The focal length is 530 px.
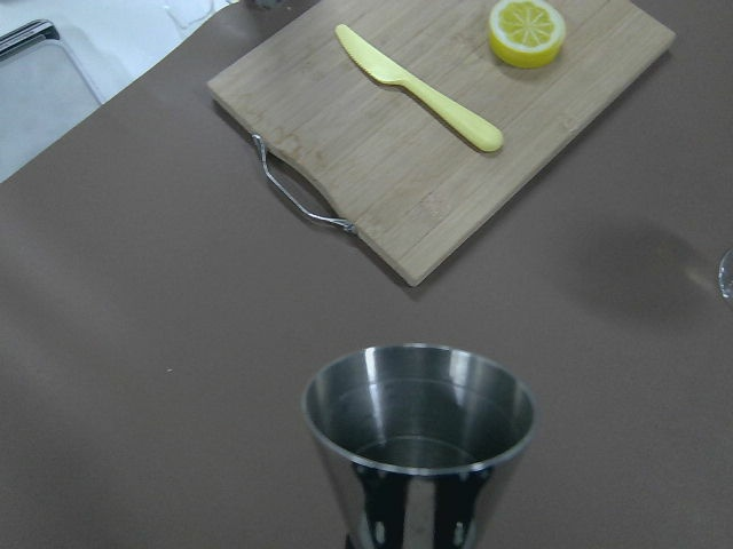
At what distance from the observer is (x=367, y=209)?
40.1 cm

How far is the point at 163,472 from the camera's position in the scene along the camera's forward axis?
35.5 centimetres

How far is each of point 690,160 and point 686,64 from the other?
0.325 ft

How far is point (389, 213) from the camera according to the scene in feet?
1.313

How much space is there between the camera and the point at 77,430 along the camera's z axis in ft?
1.192

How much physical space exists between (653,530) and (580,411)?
8.5cm

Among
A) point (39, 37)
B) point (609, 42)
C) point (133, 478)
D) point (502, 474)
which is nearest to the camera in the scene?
point (502, 474)

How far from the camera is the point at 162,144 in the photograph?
436mm

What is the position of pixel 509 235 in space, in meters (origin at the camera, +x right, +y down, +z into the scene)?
(0.110, -0.033, 0.413)

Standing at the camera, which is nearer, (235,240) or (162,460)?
(162,460)

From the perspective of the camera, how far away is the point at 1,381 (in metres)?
0.374

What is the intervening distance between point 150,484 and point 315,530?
0.114 metres

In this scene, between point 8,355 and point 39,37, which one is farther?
point 39,37

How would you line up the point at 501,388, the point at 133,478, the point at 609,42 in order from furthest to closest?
the point at 609,42 → the point at 133,478 → the point at 501,388

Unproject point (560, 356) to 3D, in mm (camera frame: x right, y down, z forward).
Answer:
(139, 57, 383)

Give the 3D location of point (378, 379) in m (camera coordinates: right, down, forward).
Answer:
(0.004, 0.040, 0.209)

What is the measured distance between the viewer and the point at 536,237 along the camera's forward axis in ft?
1.354

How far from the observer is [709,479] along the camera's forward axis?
1.164ft

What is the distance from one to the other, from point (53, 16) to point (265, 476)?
0.580 meters

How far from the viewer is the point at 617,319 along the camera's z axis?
1.285 feet

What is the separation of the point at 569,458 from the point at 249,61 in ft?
1.290

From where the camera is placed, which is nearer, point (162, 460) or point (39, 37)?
point (162, 460)

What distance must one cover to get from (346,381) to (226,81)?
0.326 m
